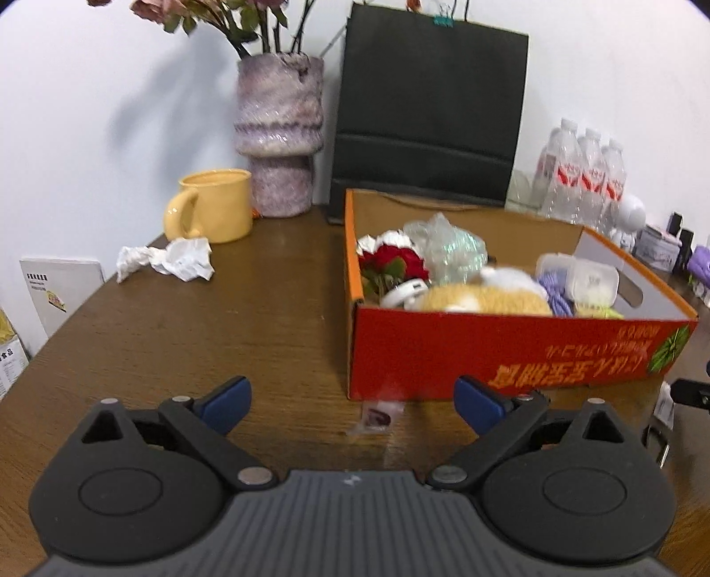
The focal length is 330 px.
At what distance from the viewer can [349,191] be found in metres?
0.33

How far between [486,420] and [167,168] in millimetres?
653

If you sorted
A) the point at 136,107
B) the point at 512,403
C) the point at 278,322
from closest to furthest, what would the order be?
the point at 512,403 < the point at 278,322 < the point at 136,107

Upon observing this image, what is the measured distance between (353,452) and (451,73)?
44.5cm

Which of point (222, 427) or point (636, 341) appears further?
point (636, 341)

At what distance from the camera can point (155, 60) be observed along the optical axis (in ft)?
1.36

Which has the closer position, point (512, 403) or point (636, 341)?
point (512, 403)

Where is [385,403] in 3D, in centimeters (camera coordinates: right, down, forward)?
(1.9, 6.4, 19.4)

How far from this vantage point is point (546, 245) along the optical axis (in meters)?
0.38

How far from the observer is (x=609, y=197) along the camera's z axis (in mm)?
469

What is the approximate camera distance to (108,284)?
28.3cm

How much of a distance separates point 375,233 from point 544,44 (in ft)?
1.61

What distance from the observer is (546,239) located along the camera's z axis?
0.38 m

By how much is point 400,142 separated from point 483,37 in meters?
0.20

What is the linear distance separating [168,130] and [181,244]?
1.131ft

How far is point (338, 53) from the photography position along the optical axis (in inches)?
16.31

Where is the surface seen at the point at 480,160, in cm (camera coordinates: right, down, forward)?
(17.6, -18.9, 40.8)

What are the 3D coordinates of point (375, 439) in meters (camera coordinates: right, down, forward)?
(0.012, 0.079, 0.173)

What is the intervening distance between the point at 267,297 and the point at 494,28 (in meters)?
0.45

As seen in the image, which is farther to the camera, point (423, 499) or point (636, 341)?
point (636, 341)

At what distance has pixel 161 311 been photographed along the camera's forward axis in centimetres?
25.5

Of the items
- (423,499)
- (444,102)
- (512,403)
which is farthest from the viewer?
(444,102)

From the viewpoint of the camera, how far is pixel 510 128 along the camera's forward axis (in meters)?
0.38
